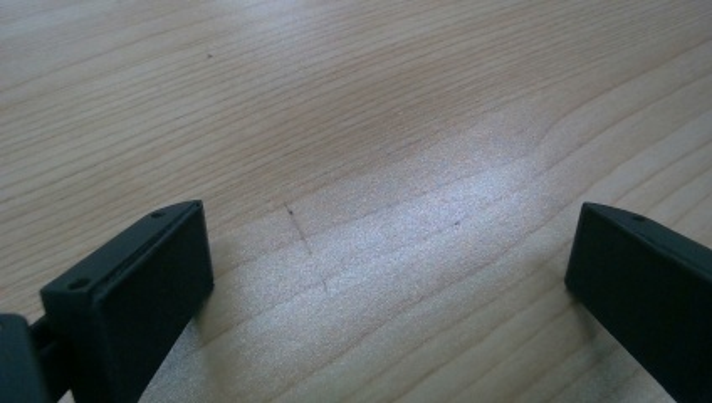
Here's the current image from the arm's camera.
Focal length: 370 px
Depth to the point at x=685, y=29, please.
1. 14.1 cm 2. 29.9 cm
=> 1
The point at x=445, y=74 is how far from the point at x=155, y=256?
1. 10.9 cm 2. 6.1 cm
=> 1
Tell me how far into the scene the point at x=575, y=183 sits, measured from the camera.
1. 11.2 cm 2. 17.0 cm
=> 1
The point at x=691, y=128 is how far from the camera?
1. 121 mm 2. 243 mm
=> 1
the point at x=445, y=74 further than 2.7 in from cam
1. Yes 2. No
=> 1
